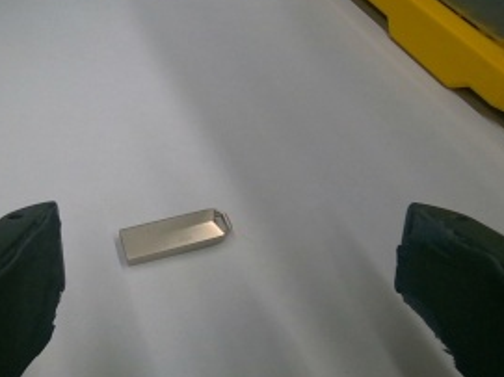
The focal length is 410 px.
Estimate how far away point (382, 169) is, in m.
0.172
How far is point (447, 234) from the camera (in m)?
0.081
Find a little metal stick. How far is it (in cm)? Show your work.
Position in the image: (173, 234)
Edge pixels: (119, 249), (230, 222)
Apparent span = sqrt((230 - 119)**2 + (249 - 222)**2) = 114 px
Real span ~ 4.0 cm
Distance from the camera = focal length * real span / apparent span = 410 * 4.0 / 114 = 14.4 cm
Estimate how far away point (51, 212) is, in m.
0.087
